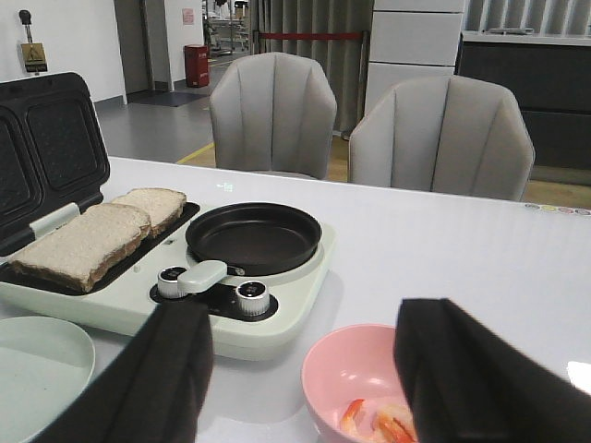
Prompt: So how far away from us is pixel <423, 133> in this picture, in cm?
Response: Around 131.2 cm

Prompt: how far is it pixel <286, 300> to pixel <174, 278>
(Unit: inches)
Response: Around 4.4 in

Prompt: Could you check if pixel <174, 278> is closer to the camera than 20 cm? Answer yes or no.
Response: No

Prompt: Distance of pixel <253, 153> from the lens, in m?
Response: Around 1.854 m

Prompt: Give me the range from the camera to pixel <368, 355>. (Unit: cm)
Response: Around 41.8 cm

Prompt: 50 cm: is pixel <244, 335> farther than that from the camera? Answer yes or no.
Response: No

